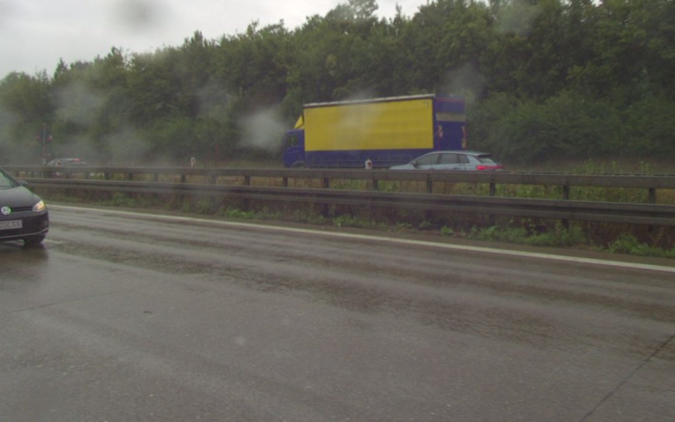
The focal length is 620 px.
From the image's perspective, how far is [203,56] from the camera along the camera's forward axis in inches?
2362

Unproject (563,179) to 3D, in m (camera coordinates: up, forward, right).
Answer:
(0.62, 12.52, 4.50)

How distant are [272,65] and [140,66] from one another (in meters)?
18.8

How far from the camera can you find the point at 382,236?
11.9 m

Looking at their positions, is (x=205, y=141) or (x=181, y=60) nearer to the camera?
(x=205, y=141)

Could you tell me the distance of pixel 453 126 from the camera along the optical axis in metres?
25.0

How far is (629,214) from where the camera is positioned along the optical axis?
956cm

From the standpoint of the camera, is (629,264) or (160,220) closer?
(629,264)

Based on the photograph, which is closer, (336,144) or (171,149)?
(336,144)

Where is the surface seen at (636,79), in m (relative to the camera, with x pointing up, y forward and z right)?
(7.25, 35.00, 16.91)

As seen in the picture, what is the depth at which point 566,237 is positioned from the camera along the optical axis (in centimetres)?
1001

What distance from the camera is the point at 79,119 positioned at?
238 feet

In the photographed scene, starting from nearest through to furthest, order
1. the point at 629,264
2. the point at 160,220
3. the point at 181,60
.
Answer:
the point at 629,264
the point at 160,220
the point at 181,60

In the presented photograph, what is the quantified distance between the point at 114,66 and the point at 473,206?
232 ft

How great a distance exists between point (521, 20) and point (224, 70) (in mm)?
29444

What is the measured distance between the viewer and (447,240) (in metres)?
11.1

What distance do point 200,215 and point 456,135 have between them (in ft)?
42.1

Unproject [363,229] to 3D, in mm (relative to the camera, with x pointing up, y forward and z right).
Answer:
(-349, 12354, 508)

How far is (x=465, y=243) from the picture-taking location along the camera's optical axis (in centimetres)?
1079

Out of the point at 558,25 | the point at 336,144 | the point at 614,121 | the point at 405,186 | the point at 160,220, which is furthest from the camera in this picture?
the point at 558,25

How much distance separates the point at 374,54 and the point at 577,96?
14322 mm

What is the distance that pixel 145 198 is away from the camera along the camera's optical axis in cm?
1854

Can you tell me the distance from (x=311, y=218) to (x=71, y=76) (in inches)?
2878
